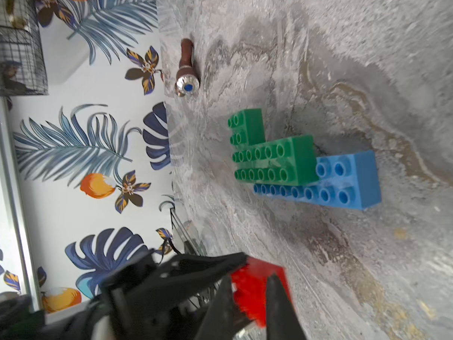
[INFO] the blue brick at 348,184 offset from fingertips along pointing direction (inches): 2.6
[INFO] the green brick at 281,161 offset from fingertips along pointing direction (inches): 3.8
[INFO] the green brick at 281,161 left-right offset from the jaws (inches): right by 0.8
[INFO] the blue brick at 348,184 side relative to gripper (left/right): right
